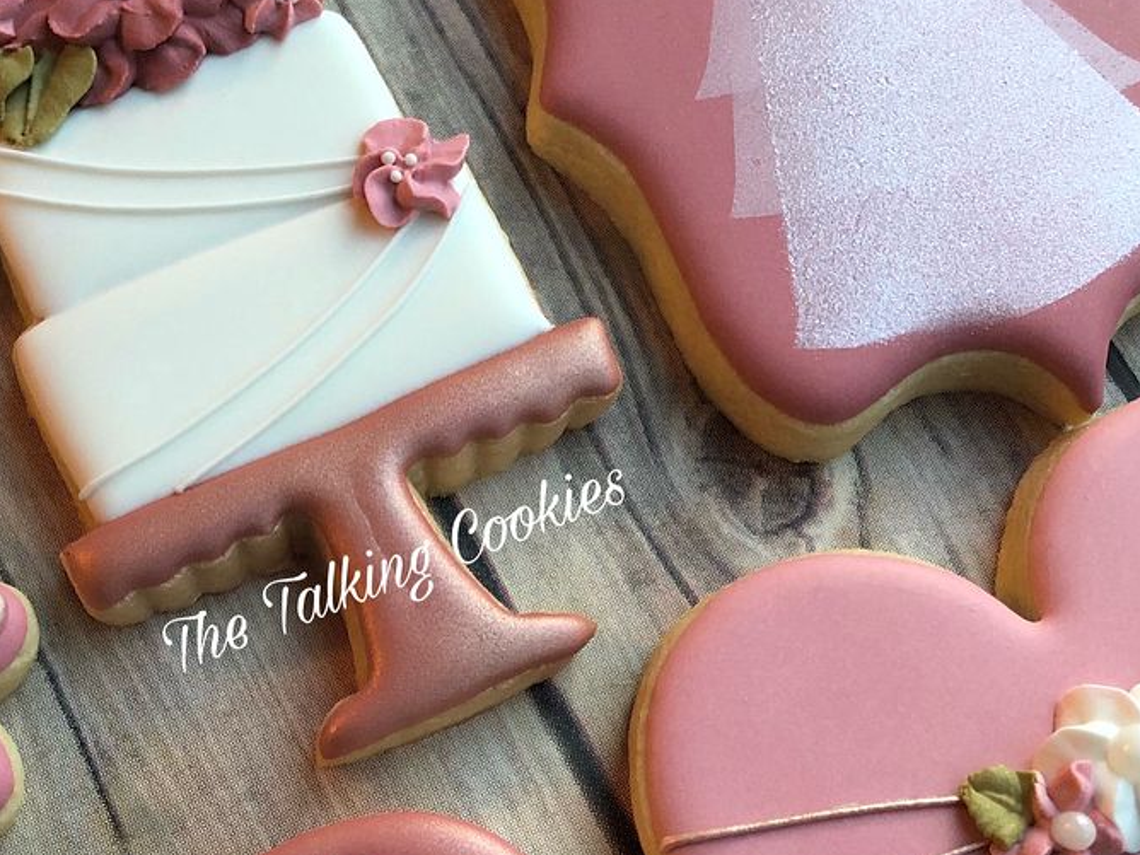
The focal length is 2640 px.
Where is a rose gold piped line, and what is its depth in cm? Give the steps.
Position in the image: (801, 821)
Endpoints: (661, 843), (953, 796)
Size in pixels = √((953 − 661)² + (843 − 796)²) = 296 px
True size ≈ 3.2 cm
Depth = focal length × true size ÷ size in pixels = 2640 × 3.2 ÷ 296 = 28.5 cm
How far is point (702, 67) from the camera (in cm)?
30.9
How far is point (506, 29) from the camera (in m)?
0.325
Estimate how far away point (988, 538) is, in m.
0.304
